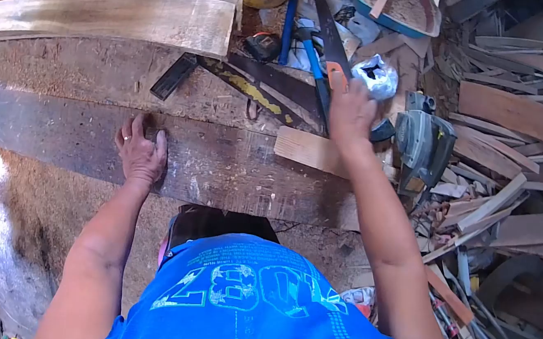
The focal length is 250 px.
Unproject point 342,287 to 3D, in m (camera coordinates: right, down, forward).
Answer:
(0.481, 0.747, 1.449)

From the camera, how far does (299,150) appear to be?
551mm

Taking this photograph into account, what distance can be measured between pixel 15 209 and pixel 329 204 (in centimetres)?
195.9

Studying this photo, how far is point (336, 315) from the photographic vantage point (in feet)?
0.779

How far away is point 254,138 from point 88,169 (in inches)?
15.94

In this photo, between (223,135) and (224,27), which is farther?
(223,135)

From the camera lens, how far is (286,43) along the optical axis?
0.529m

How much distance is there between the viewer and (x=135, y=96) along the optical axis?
1.639 ft

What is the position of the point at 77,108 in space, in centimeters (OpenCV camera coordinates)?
(-46.0, -14.8, 46.4)

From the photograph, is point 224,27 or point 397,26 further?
point 397,26

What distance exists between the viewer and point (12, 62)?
39.6cm

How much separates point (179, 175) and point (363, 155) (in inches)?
14.95

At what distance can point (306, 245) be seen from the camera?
139.9cm

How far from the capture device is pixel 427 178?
1.727 feet

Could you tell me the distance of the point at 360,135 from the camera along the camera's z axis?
17.64 inches

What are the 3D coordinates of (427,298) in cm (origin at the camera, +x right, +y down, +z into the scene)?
(24.2, 18.9, 28.7)

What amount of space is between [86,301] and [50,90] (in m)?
0.577

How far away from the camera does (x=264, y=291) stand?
25.2 centimetres

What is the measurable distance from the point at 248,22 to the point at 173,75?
0.232 m

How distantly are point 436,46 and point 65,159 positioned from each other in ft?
7.179
